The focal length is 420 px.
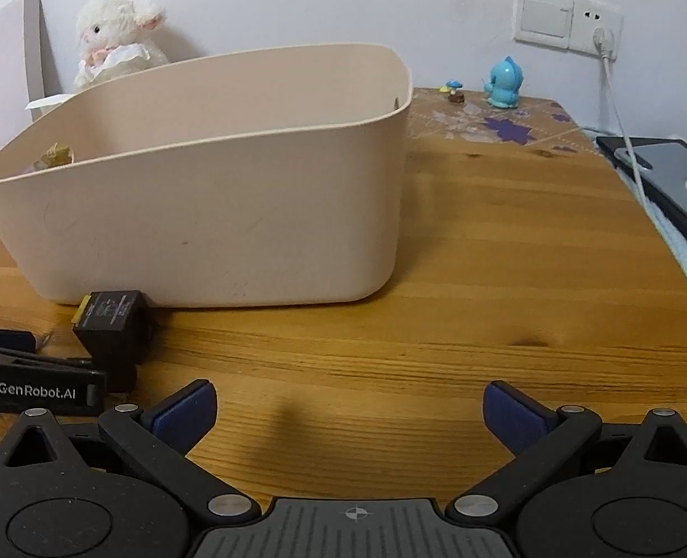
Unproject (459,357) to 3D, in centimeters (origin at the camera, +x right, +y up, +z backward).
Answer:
(6.2, -4.2, -21.4)

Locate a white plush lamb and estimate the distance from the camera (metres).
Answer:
(115,37), 0.436 metres

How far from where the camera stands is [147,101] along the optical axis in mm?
330

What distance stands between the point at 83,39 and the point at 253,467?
59.4 centimetres

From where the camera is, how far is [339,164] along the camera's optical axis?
171 millimetres

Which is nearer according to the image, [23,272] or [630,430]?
[630,430]

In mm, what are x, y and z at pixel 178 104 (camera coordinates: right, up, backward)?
(-151, 158, -334)

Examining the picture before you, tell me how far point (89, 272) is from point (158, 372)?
74 millimetres

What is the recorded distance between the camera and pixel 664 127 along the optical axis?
518mm

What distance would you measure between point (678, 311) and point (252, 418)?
283 millimetres

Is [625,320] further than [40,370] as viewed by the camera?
Yes

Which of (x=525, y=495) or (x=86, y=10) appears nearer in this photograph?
(x=525, y=495)

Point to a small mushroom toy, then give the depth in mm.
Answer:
[454,91], 504 mm

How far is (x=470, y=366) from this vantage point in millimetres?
209

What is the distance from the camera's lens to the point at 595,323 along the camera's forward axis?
0.221 meters

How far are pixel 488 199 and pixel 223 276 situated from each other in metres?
0.224

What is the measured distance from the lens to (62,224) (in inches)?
7.49

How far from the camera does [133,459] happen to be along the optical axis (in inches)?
2.67

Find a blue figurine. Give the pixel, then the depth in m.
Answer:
(505, 82), 0.466 m

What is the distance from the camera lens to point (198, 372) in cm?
21.6
